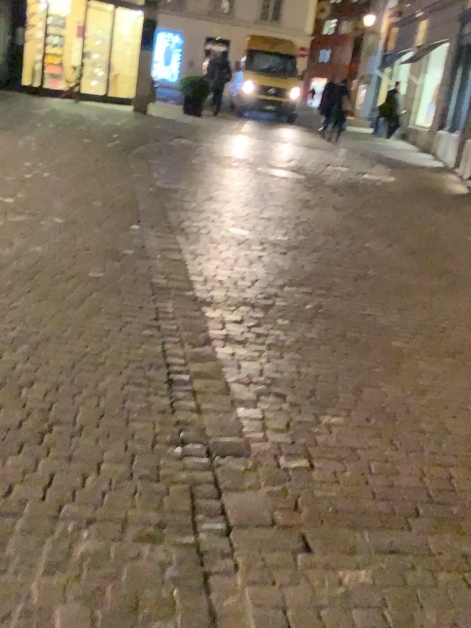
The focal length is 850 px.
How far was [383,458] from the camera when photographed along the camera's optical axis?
329 cm

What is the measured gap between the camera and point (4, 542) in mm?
2328

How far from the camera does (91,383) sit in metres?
3.59

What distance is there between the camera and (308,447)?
3308 millimetres

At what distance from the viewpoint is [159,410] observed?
3.44 m

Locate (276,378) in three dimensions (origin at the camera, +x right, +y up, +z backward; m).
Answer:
(0.19, -0.31, -4.01)

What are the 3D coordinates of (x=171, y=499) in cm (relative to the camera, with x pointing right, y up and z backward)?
(-21, -61, -275)

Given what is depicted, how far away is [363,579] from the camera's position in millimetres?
2436

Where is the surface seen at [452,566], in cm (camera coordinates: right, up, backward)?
(67, -78, -257)

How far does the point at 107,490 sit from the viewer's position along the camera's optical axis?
2.72m

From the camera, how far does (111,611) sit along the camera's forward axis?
2.12m

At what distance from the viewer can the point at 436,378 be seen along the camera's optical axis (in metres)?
4.35
